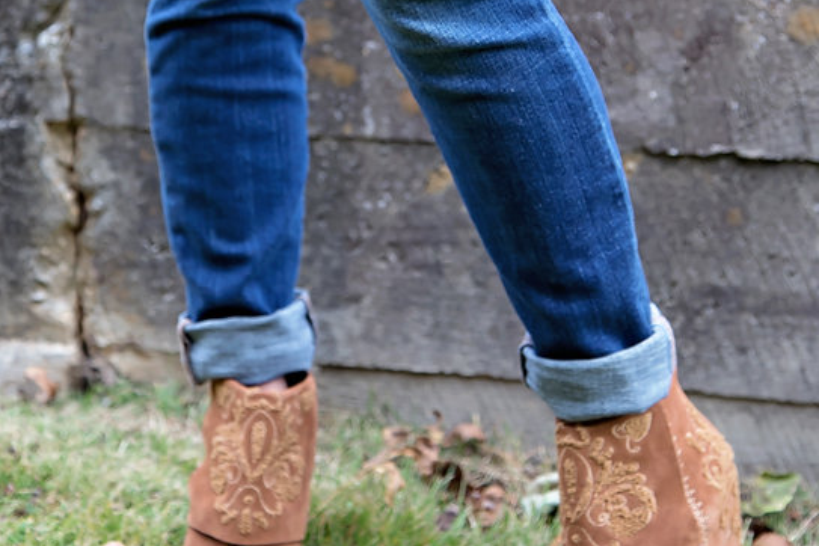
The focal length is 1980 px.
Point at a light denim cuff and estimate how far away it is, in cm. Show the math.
Location: (605, 377)
Edges: (533, 389), (674, 364)
Apparent size = √((674 - 533)² + (389 - 364)²) = 143 px
True size ≈ 9.8 cm
Depth = focal length × true size / apparent size = 1980 × 9.8 / 143 = 135.7 cm
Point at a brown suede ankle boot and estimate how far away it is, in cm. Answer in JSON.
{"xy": [643, 537], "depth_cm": 136.5}
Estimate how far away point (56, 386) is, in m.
1.99
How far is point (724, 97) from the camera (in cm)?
175.6
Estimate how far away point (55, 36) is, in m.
1.92
